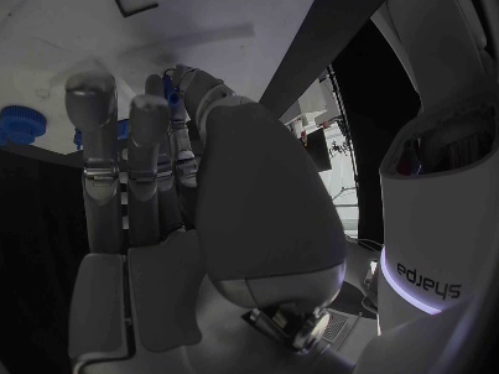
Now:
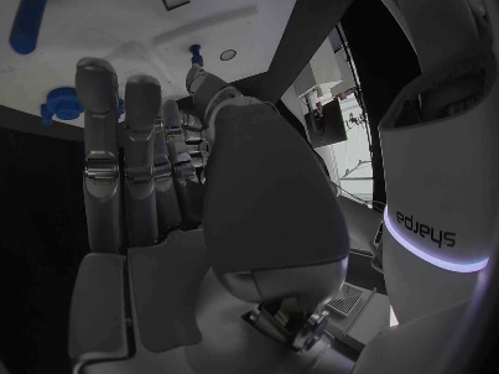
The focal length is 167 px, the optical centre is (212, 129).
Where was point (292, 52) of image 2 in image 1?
[287, 84]
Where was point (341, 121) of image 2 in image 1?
[325, 150]
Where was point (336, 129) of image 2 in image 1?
[320, 158]
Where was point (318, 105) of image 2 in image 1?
[303, 134]
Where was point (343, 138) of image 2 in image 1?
[327, 166]
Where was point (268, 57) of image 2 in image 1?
[260, 88]
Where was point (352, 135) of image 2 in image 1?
[335, 163]
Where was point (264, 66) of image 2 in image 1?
[255, 96]
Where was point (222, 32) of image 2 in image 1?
[206, 56]
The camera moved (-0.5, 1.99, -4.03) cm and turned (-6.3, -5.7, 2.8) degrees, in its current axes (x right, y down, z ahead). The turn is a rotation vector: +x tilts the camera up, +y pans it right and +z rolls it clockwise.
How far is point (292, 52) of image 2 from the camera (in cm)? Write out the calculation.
Match in image 1: (287, 84)
Lens distortion: too large to triangulate
Depth ≈ 25.9 cm
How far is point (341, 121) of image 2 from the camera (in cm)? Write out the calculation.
Match in image 1: (325, 150)
Lens distortion: too large to triangulate
Depth ≈ 132.7 cm
